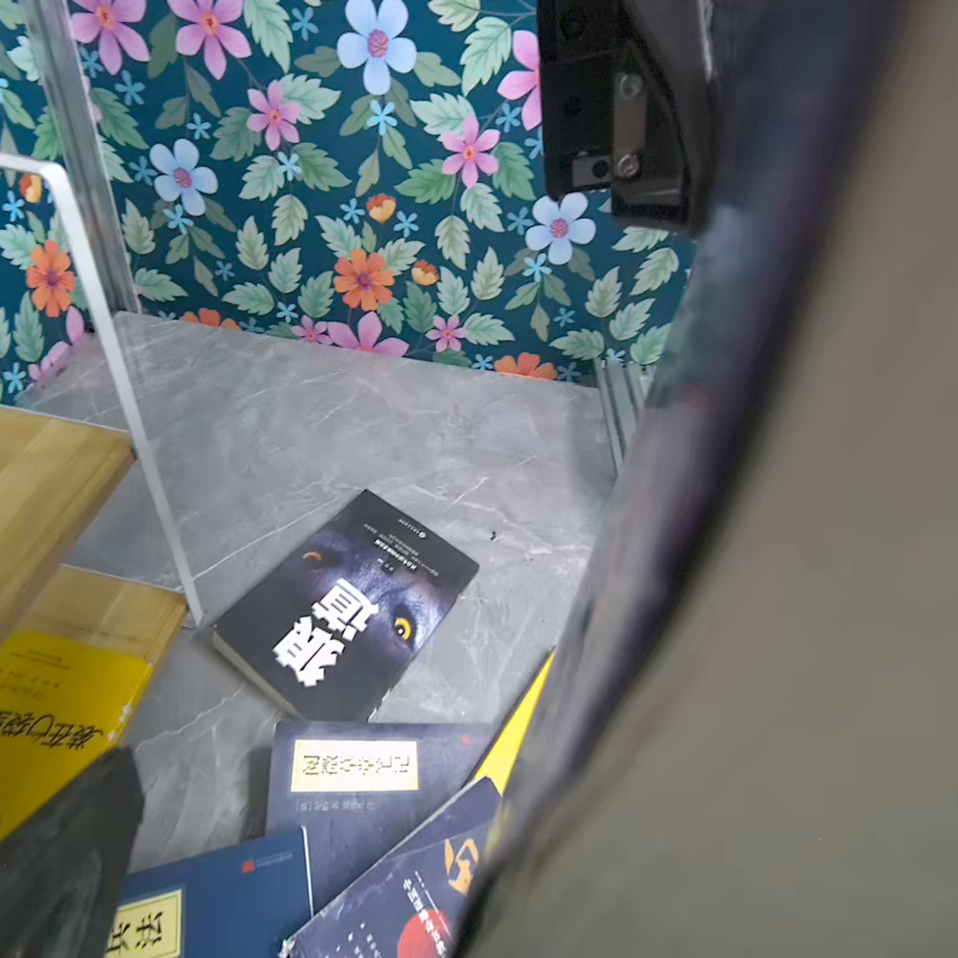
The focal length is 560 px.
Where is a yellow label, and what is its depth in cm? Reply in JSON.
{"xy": [335, 764], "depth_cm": 40.2}
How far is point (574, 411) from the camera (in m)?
0.774
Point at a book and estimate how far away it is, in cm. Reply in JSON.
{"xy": [335, 621], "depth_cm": 49.5}
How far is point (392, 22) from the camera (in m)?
0.631
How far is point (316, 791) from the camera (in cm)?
39.0
